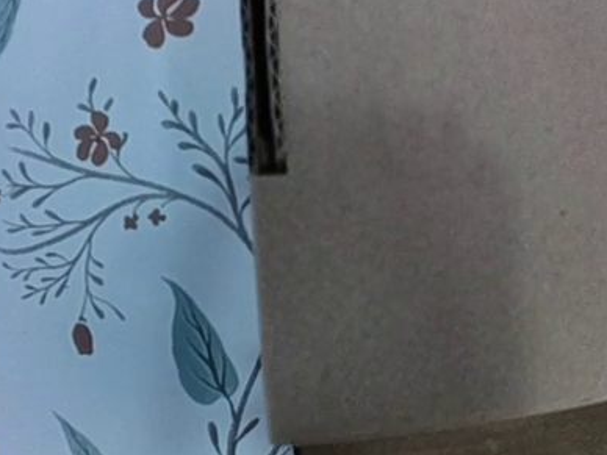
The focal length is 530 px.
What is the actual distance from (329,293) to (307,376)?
0.42 inches

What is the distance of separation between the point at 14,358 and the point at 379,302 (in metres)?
0.107

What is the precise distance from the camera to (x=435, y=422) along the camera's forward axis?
0.066m

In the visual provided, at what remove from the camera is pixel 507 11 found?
0.215 feet

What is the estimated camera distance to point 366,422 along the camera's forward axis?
6.5 cm

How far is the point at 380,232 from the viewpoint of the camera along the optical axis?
0.065 m

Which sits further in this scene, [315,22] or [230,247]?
[230,247]

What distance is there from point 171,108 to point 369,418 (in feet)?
0.296

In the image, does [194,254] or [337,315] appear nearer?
[337,315]

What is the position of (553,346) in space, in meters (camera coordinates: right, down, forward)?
(0.035, 0.016, 0.067)

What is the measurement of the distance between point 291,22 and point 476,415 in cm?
5.7

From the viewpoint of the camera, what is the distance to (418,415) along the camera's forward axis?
6.6 centimetres

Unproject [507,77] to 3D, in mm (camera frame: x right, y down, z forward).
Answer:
(27, -20, 66)

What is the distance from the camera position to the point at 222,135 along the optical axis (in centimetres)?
12.6

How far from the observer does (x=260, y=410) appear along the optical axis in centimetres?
12.6

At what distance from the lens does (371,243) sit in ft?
0.211

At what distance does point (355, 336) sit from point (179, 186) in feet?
0.245

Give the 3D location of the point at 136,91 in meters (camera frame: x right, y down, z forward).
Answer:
(-0.041, -0.034, 0.125)

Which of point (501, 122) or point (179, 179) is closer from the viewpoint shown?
point (501, 122)

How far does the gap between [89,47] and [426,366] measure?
11.2 centimetres

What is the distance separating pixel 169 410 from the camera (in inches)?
4.95
